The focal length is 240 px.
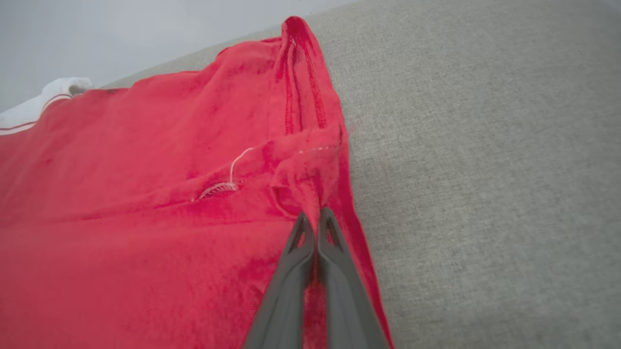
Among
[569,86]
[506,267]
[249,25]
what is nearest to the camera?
[506,267]

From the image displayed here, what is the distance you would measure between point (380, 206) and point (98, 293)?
0.169 metres

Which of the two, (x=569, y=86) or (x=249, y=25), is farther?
(x=249, y=25)

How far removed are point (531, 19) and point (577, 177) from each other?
0.150 m

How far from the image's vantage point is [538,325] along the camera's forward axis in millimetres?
88

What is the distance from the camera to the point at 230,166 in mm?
148

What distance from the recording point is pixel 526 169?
0.118 m

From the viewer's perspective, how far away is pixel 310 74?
0.180 m

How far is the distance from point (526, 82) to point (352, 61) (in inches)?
4.60

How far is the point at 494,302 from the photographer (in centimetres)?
9.5

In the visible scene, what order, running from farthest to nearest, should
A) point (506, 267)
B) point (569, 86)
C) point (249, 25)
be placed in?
point (249, 25) → point (569, 86) → point (506, 267)

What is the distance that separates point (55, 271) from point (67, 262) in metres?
0.010

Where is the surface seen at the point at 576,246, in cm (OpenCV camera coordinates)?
(11.5, 3.2, 9.7)

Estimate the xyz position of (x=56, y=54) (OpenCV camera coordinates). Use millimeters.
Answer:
(-425, -198, 375)

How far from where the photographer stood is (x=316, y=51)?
19.4 centimetres

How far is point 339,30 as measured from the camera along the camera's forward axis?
8.72 inches

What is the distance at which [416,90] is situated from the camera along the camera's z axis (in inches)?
6.30

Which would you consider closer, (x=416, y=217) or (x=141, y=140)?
(x=416, y=217)

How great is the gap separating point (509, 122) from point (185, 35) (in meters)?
0.461

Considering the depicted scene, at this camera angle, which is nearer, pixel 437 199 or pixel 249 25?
pixel 437 199

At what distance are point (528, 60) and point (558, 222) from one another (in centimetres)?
11.8

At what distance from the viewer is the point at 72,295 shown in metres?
0.137

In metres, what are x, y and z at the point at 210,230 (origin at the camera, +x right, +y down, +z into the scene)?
(-0.056, 0.033, 0.135)
